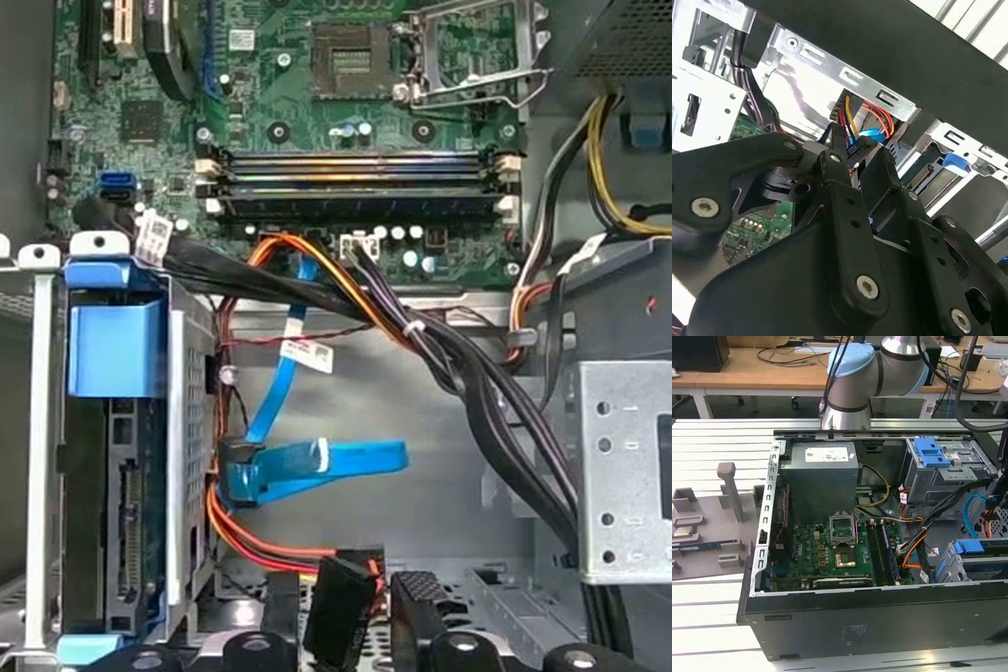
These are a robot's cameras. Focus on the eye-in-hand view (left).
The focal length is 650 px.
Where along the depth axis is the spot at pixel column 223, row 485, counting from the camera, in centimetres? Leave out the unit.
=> 24.0
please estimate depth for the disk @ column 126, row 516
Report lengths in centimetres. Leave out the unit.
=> 18.4
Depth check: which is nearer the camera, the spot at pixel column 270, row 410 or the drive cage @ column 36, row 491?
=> drive cage @ column 36, row 491
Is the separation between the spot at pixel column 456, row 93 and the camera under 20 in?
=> yes
